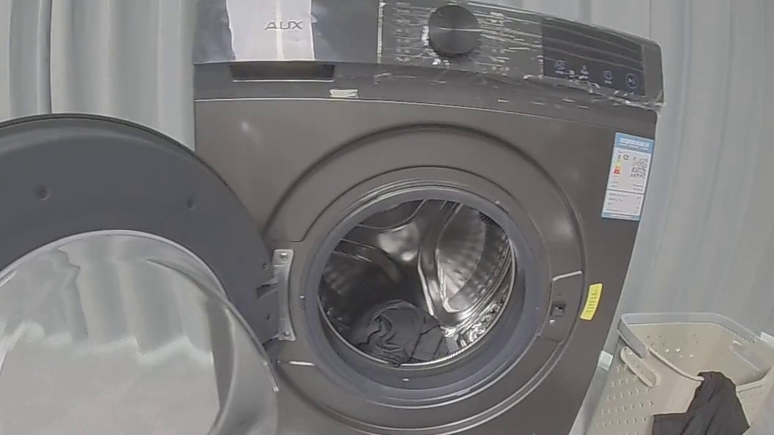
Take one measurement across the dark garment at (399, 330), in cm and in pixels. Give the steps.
Real size ≈ 11.6 cm
Endpoints: (385, 362), (412, 303)
Size in the image = √((412 − 385)² + (362 − 303)²) = 65 px
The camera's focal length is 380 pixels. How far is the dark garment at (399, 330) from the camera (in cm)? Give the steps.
Depth = focal length × real size / size in the image = 380 × 11.6 / 65 = 67.8 cm
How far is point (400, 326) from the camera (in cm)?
62.5
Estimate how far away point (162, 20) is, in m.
0.832
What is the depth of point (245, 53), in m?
0.387
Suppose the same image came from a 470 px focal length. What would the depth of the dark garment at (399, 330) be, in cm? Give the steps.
Depth = focal length × real size / size in the image = 470 × 11.6 / 65 = 83.9 cm
